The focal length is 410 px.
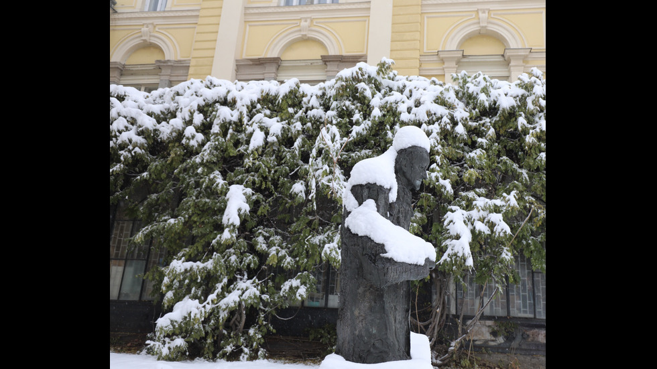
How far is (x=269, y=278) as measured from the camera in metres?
8.02

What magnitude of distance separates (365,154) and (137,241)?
4517mm

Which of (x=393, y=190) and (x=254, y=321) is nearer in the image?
(x=393, y=190)

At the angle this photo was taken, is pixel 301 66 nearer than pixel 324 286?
No

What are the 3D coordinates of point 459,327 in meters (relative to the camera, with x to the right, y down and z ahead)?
(2.37, 2.60, 7.39)

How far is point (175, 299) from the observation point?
7242 mm

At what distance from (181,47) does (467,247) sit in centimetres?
1185

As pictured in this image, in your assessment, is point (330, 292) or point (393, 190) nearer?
point (393, 190)

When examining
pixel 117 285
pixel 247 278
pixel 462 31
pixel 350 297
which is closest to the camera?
pixel 350 297

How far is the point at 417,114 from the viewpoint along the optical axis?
7566 millimetres

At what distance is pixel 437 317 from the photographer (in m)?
7.31

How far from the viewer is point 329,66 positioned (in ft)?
42.2

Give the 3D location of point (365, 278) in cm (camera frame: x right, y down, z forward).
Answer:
(24, 61, 266)

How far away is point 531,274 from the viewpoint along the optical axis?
7977 millimetres

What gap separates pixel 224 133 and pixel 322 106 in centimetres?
205

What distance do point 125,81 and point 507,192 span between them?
1315cm

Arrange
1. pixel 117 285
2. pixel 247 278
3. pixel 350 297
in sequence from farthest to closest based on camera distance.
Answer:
pixel 117 285
pixel 247 278
pixel 350 297

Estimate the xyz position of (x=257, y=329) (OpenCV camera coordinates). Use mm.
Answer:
(-1256, 2559, 7172)

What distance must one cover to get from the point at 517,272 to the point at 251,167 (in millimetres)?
5395

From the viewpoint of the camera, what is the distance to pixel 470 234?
6.82 metres

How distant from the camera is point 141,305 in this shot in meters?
8.72

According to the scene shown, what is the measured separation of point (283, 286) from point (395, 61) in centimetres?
785

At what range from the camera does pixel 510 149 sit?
26.0 feet
